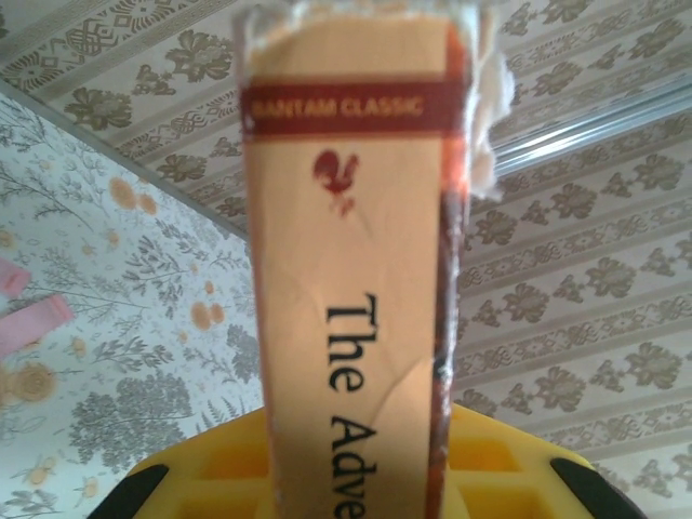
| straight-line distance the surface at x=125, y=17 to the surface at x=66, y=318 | 0.281 metres |
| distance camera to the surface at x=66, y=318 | 0.370 metres |
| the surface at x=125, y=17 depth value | 0.387 metres |
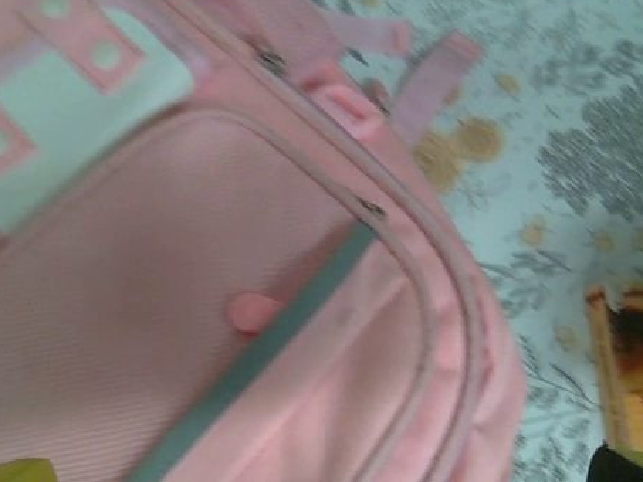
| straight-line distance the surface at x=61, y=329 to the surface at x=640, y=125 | 0.372 metres |
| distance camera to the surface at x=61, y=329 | 0.197 metres |
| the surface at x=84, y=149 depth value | 0.229 metres |
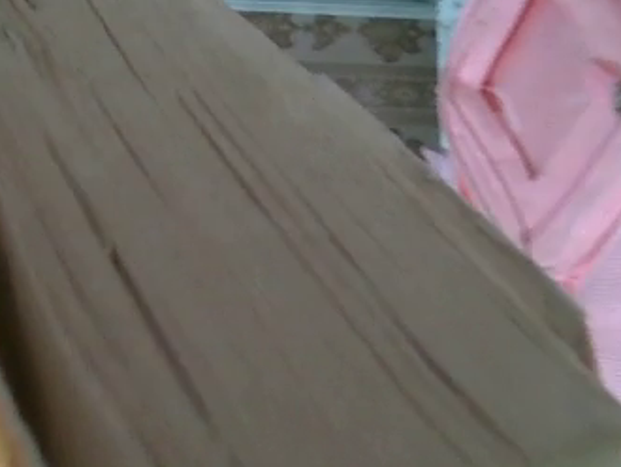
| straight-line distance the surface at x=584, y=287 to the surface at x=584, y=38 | 0.115 metres |
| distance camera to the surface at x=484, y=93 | 0.450 metres |
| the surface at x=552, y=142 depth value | 0.398 metres |
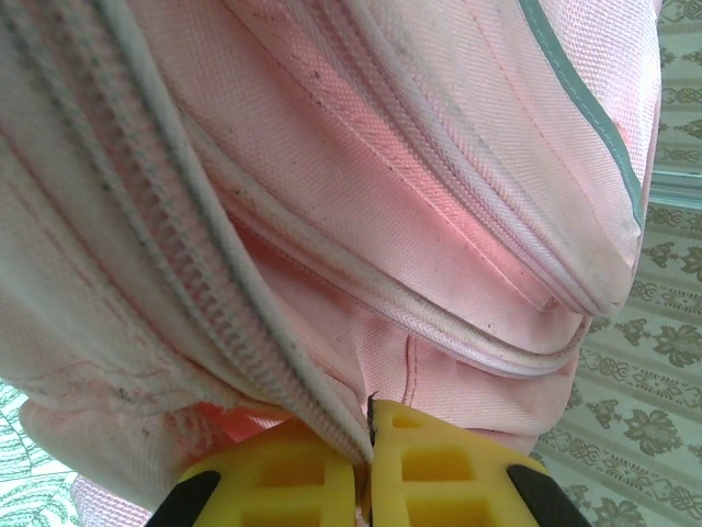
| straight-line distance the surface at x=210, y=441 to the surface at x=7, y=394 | 0.094 metres |
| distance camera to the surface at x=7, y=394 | 0.127 metres |
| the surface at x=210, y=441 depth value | 0.076 metres |
